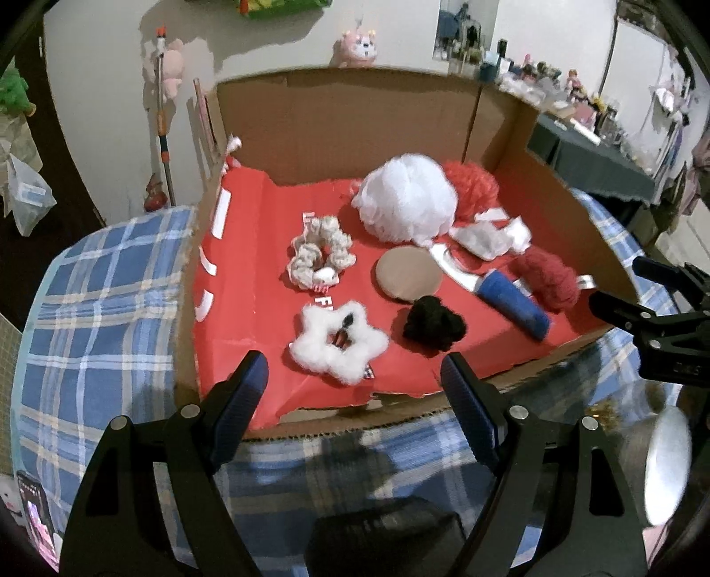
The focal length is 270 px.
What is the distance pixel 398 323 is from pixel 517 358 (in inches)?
3.96

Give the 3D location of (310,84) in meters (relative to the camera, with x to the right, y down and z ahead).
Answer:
(-0.040, -0.188, 0.208)

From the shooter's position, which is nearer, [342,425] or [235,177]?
[342,425]

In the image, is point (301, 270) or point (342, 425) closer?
point (342, 425)

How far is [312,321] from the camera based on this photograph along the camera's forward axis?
0.582ft

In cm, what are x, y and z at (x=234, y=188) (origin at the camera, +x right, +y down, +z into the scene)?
(-11.2, -8.9, 23.2)

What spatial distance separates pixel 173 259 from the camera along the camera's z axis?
0.227m

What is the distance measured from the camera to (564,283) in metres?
0.197

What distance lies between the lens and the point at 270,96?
207 mm

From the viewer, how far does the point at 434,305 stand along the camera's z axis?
0.173 m

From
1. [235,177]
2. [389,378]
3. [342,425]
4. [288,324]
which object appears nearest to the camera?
[342,425]

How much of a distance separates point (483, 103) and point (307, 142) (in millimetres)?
210

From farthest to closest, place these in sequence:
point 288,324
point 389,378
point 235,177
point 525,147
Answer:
point 525,147, point 235,177, point 288,324, point 389,378

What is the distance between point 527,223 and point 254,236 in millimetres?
302

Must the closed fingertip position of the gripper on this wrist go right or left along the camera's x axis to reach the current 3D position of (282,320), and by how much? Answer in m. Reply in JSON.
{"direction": "left", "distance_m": 0.050}

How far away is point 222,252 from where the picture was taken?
0.191m

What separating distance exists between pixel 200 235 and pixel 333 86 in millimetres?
185

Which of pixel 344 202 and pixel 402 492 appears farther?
pixel 344 202

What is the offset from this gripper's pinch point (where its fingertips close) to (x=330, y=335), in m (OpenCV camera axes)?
(-0.014, 0.000, 0.053)

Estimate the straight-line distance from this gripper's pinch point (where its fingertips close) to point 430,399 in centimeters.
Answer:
5.7

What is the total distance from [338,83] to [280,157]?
0.332 feet

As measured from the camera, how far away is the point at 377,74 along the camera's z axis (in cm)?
21.0

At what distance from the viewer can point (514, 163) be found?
291 millimetres

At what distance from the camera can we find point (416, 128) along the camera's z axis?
26.6 centimetres

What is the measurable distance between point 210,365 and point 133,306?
130 millimetres

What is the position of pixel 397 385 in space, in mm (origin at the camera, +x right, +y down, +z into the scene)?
(29, 65, 166)

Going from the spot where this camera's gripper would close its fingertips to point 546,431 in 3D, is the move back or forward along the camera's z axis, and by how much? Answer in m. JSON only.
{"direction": "back", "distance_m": 0.072}
